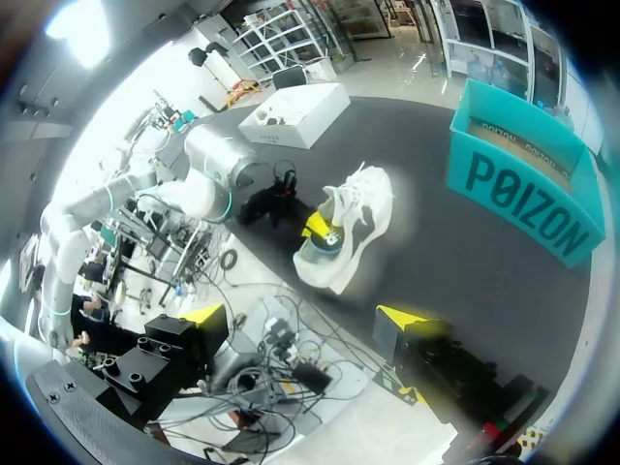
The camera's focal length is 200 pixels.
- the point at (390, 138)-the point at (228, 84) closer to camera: the point at (390, 138)
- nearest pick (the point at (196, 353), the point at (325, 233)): the point at (196, 353)
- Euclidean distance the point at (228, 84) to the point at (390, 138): 513.9 cm
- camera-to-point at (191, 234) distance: 200.3 cm
